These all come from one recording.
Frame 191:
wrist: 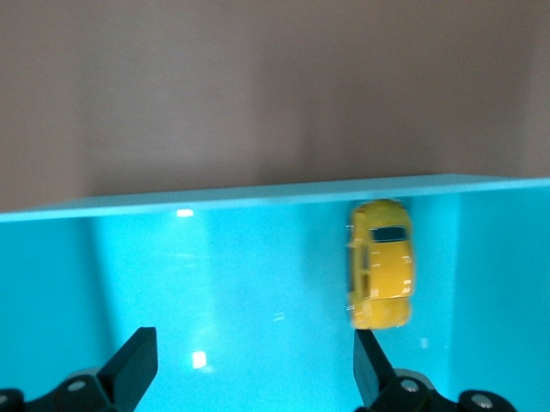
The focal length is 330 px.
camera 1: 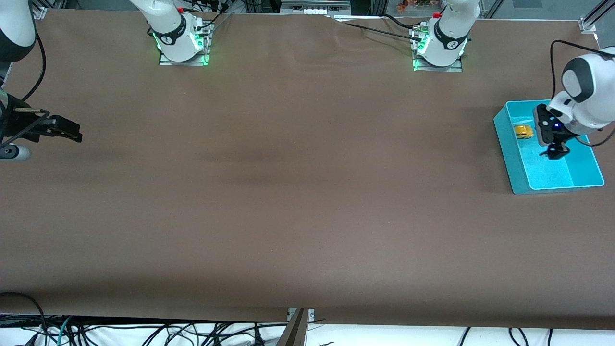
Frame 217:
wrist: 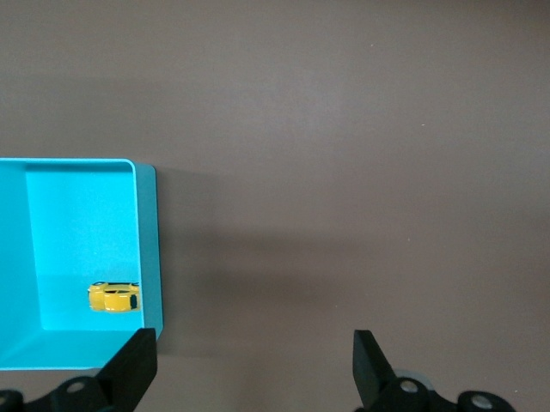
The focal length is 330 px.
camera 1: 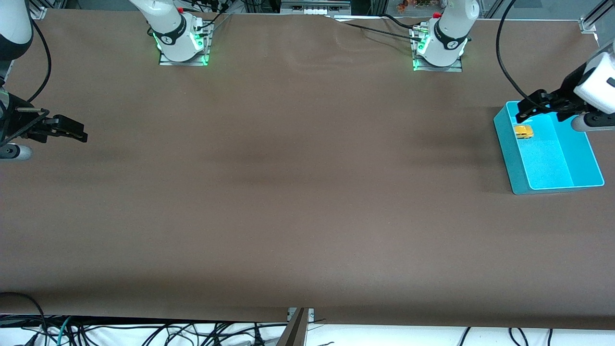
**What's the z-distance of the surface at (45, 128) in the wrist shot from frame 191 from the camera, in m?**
The surface at (45, 128) in the wrist shot from frame 191 sits about 0.227 meters away.

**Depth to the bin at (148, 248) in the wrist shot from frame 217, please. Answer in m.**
0.522 meters.

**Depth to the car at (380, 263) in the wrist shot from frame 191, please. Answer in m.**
Close to 0.213 meters.

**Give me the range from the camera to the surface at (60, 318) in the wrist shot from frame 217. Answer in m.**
It's about 0.596 meters away.

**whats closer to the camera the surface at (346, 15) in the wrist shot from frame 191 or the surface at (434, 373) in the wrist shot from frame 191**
I'd say the surface at (346, 15) in the wrist shot from frame 191.

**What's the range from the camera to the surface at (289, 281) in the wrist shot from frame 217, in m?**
Depth: 0.588 meters.

